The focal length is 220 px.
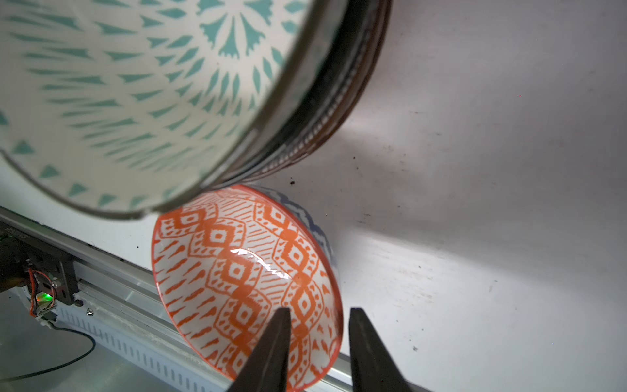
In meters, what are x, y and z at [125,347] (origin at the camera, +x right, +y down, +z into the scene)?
(-0.239, 0.179, 0.276)

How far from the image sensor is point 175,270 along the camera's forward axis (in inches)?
5.38

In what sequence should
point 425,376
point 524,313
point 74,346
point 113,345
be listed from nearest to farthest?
point 524,313 < point 425,376 < point 113,345 < point 74,346

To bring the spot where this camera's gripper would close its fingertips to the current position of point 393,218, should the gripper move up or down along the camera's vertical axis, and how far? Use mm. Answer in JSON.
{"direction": "up", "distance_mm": 37}

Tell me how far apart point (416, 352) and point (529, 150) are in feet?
0.449

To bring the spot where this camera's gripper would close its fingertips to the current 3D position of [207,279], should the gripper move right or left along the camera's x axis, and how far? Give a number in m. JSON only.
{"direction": "left", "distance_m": 0.073}

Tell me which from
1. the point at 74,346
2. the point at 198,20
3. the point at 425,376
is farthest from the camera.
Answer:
the point at 74,346

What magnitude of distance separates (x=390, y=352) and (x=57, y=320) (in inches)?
18.05

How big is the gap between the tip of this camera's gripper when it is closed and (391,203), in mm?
75

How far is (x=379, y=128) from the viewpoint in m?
0.125

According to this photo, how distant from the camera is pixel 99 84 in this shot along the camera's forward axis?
0.241 feet

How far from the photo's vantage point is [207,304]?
0.145 m

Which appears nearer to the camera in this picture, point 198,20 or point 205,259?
point 198,20

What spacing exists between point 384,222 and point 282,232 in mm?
67

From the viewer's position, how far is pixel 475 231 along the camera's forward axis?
123mm

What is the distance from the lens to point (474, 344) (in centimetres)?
14.1

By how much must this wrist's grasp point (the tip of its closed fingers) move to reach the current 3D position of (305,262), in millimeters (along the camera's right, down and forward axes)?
(-7, -8, 54)

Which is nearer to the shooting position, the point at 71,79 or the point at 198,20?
the point at 71,79

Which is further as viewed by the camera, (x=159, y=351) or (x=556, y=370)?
(x=159, y=351)

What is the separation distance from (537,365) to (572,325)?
0.032m

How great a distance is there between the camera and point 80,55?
0.073 metres

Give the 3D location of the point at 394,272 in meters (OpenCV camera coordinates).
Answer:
(0.052, 0.048, 0.145)

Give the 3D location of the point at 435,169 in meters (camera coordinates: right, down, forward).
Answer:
(0.067, -0.013, 0.122)

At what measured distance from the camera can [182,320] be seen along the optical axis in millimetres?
136

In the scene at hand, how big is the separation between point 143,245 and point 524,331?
309 millimetres

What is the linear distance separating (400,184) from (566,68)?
0.270ft

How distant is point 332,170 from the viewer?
0.140 metres
